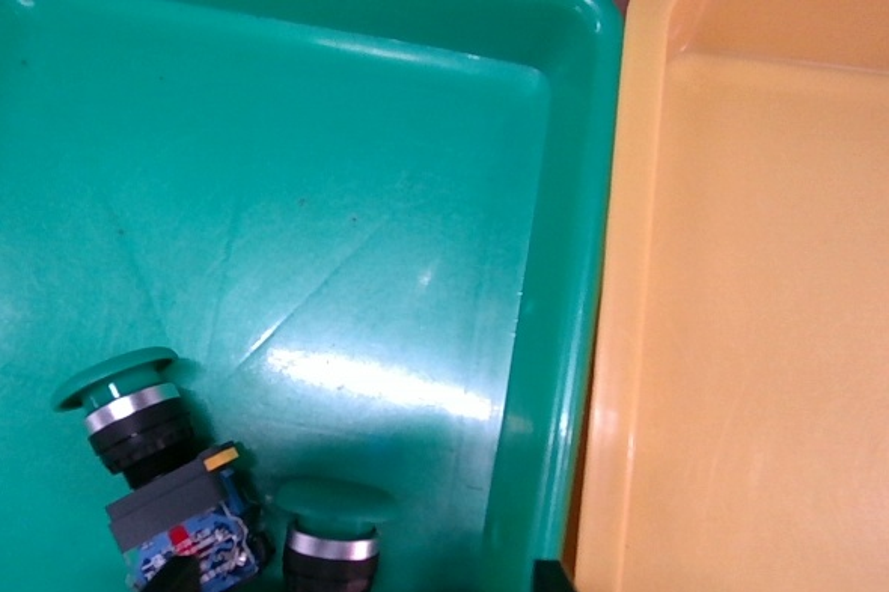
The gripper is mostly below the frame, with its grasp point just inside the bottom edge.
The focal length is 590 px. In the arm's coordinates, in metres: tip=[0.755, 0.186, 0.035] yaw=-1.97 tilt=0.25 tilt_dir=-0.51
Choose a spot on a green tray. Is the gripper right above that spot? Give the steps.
Green tray: pixel (335, 199)
Where the gripper would land: (373, 568)
Offset right in the image ≈ -0.013 m
Offset up in the image ≈ 0.126 m
Image right, in the arm's axes = (cos(yaw), sin(yaw)) = (cos(-1.97), sin(-1.97)) = (-0.389, -0.921)
Image up, in the arm's axes = (-sin(yaw), cos(yaw)) = (0.921, -0.389)
Move = offset right · image right + offset up · image up = -0.013 · (-0.389, -0.921) + 0.126 · (0.921, -0.389) = (0.121, -0.037) m
New position = tip + move = (0.755, 0.186) + (0.121, -0.037) = (0.876, 0.149) m
Distance to move = √(0.121² + (-0.037)²) = 0.127 m
Lined up (within 0.02 m)? 0.127 ≥ 0.02, so no
